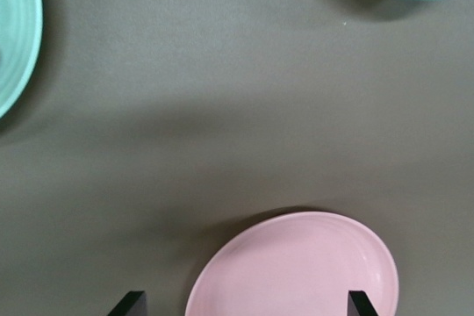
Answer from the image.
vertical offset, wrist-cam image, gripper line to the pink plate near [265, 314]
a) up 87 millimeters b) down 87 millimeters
b
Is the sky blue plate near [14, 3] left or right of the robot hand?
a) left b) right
a
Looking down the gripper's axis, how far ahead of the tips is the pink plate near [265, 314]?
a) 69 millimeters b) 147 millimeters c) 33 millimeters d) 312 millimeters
b
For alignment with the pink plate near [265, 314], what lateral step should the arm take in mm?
right 6 millimeters
